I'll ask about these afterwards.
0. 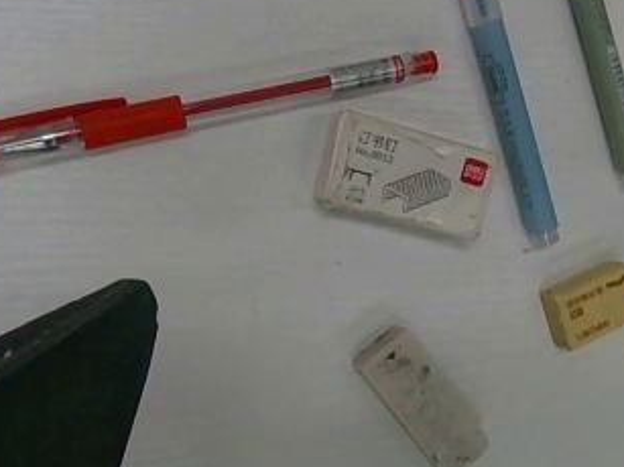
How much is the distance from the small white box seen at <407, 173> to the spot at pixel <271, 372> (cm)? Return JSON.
{"answer_cm": 7.7}
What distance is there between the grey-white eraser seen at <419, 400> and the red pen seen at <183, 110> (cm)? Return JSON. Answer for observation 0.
{"answer_cm": 12.0}
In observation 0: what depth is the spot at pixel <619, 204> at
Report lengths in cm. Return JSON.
{"answer_cm": 28.8}
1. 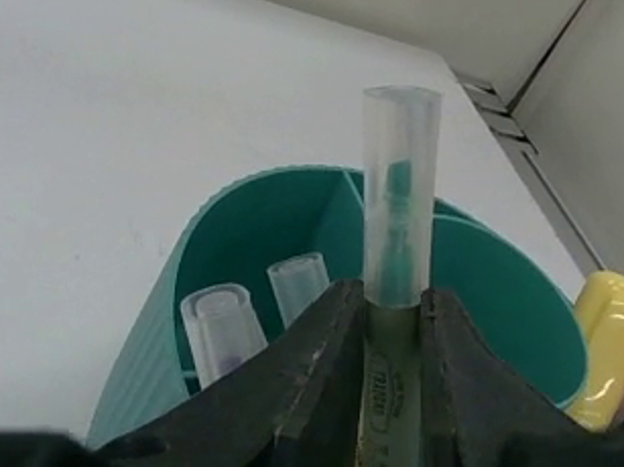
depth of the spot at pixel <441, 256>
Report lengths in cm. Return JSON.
{"answer_cm": 21.9}
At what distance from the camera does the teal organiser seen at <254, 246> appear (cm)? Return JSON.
{"answer_cm": 24.0}
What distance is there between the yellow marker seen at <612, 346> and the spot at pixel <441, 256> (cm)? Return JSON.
{"answer_cm": 5.3}
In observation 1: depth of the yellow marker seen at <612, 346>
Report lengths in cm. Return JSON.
{"answer_cm": 20.8}
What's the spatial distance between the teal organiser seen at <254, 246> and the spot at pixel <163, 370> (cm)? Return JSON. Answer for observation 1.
{"answer_cm": 7.1}
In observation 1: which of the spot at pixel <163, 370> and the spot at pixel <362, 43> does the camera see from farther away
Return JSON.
{"answer": "spot at pixel <362, 43>"}
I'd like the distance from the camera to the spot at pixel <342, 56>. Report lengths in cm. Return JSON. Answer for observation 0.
{"answer_cm": 25.7}
